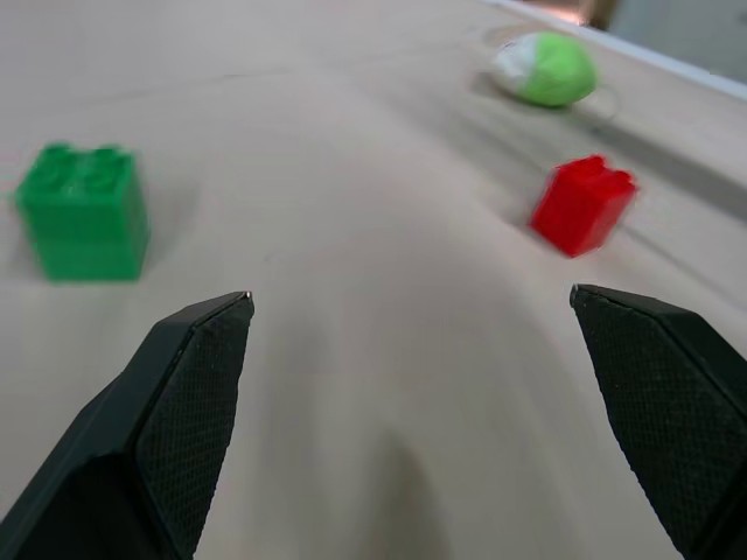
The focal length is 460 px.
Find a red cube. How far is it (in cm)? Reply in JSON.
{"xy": [585, 201], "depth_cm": 21.5}
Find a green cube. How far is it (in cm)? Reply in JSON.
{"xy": [78, 198], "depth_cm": 14.8}
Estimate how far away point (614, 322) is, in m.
0.09
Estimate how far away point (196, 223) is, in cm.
20.1
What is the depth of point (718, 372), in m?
0.06
